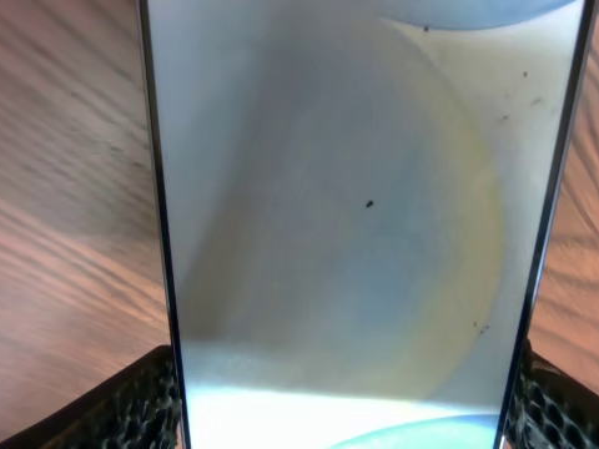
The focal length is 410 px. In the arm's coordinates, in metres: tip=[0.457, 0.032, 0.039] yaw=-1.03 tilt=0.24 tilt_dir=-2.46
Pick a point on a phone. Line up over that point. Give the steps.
Phone: at (360, 120)
Going straight down, the gripper lands at: (347, 368)
Gap right in the picture ≈ 0.002 m
Gap up in the picture ≈ 0.055 m
Picture right, in the arm's axes = (cos(yaw), sin(yaw)) = (cos(-1.03), sin(-1.03)) = (0.515, -0.857)
Picture up, in the arm's axes = (-sin(yaw), cos(yaw)) = (0.857, 0.515)
Move = gap right × picture right + gap up × picture up = 0.002 × (0.515, -0.857) + 0.055 × (0.857, 0.515) = (0.048, 0.027) m
Goal = tip + move = (0.457, 0.032) + (0.048, 0.027) = (0.505, 0.059) m
Length of the move = √(0.048² + 0.027²) = 0.055 m
Lined up before moving (within 0.02 m)? 0.055 ≥ 0.02, so no
